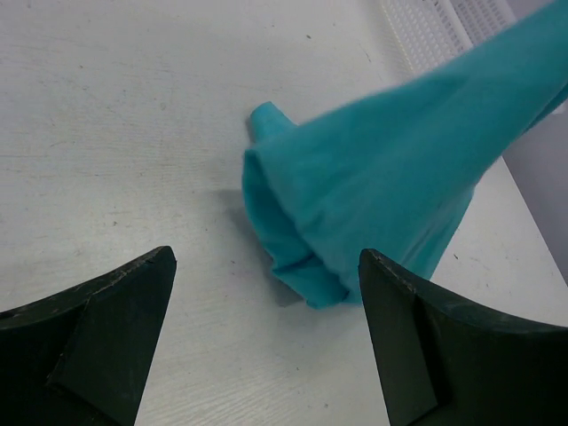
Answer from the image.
(1) How much more forward travel do the fingers need to be level with the teal cloth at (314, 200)?
Solution: around 8.4 centimeters
(2) Does the end effector have to travel left to line up with the teal cloth?
Solution: no
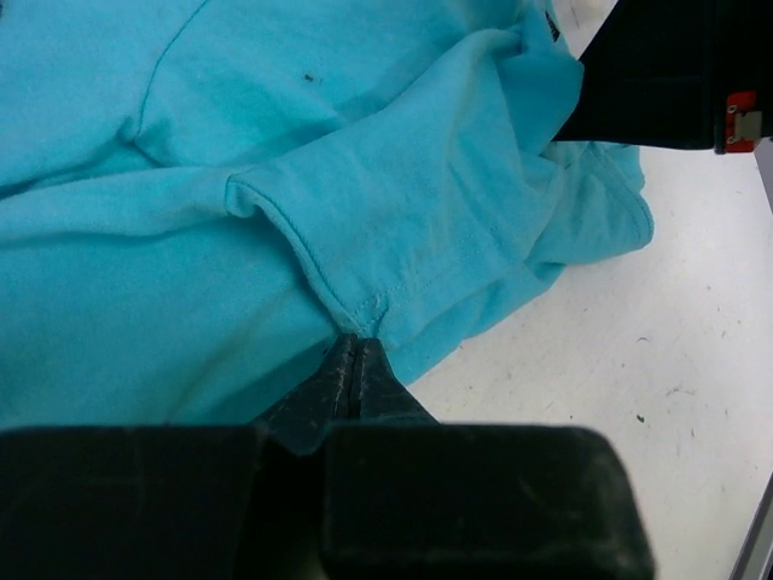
(3) How much more forward travel do the fingers need to be level with the teal cloth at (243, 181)?
Solution: around 1.6 centimeters
(4) Does the end effector have to travel left to line up with the teal cloth?
Solution: yes
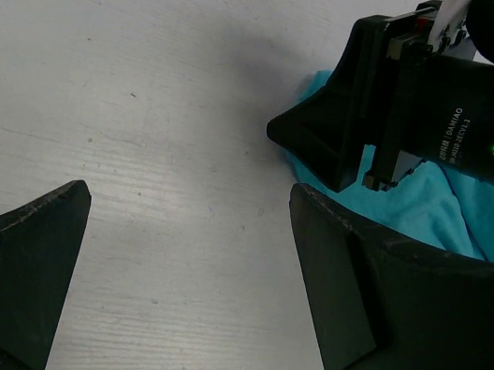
(5) How much more forward travel do the fingers need to be level with the teal cloth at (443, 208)?
Solution: around 8.0 centimeters
(6) Does the end effector have to travel left to line up with the teal cloth?
Solution: no
